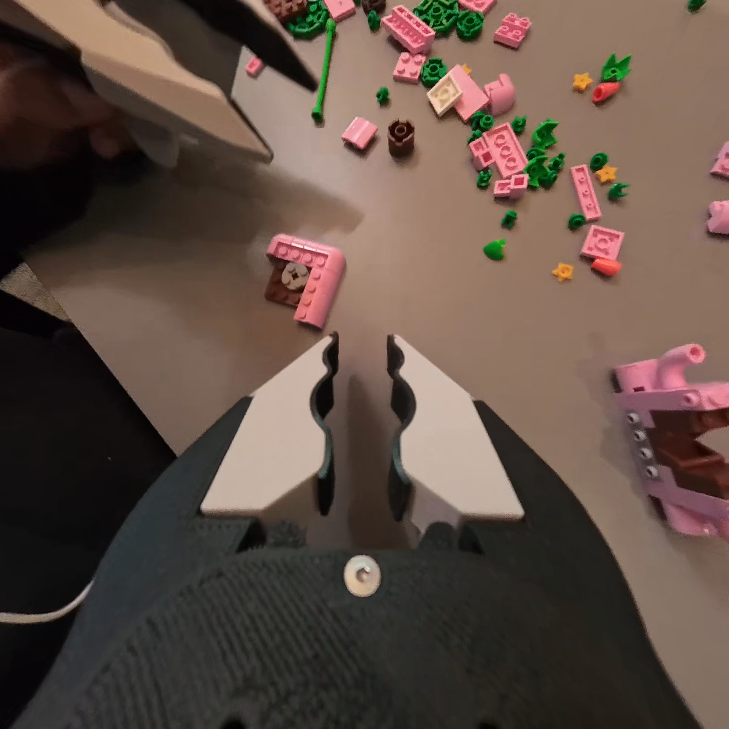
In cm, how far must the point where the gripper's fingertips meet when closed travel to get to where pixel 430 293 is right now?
4.9

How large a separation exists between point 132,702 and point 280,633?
0.018m

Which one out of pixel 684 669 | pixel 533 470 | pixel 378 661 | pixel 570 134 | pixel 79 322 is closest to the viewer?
pixel 378 661

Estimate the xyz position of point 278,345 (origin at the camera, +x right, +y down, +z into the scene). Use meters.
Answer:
(-0.050, -0.011, 0.179)

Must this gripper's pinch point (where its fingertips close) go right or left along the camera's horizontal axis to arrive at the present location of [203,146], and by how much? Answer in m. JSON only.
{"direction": "left", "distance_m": 0.108}

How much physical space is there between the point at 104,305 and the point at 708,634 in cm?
36.0

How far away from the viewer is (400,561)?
0.169 ft

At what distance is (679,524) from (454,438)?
0.131 m

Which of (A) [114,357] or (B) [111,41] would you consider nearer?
(B) [111,41]

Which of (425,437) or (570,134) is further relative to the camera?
(570,134)

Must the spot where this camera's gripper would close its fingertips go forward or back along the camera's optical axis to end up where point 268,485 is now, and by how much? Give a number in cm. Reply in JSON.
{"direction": "back", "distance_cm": 8.4}

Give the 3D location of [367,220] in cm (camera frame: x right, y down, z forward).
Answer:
(0.2, -8.7, 18.3)

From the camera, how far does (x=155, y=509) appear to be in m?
0.063

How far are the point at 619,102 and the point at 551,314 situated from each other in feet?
0.427

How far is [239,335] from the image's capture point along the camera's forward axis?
183mm

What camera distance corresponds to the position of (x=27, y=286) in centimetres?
103.8

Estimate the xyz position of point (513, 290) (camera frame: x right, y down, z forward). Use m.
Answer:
(0.081, -0.040, 0.167)

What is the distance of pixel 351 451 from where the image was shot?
165mm

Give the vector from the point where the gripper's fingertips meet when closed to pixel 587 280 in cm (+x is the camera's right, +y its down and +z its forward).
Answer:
(11.8, -3.0, 0.9)

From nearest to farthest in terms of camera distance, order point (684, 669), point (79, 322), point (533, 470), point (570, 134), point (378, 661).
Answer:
point (378, 661), point (533, 470), point (684, 669), point (570, 134), point (79, 322)

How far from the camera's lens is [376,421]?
166 millimetres

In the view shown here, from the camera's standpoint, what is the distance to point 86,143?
0.191m

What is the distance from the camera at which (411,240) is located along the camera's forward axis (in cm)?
17.8

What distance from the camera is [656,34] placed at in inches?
6.91

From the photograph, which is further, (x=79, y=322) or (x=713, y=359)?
(x=79, y=322)

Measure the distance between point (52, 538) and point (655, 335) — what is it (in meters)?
0.295

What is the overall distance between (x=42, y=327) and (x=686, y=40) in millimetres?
608
